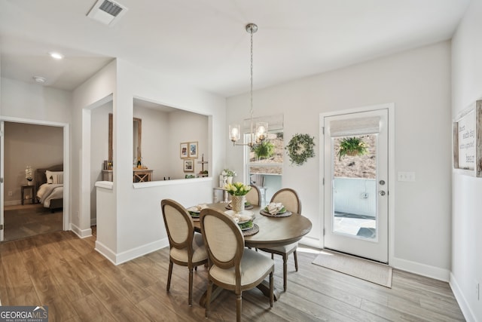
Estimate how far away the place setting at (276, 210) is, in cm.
243.8
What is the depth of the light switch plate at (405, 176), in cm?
268.4
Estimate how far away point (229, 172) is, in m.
4.266
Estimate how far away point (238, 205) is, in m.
2.217
